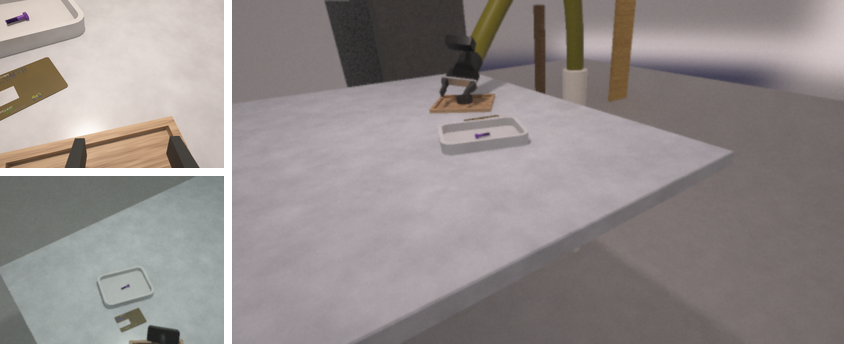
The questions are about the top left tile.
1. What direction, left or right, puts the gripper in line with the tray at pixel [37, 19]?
Left
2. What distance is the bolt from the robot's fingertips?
About 228 millimetres
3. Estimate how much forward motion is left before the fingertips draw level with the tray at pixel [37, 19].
About 180 millimetres
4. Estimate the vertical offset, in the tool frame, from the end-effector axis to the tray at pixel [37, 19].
Up by 61 millimetres
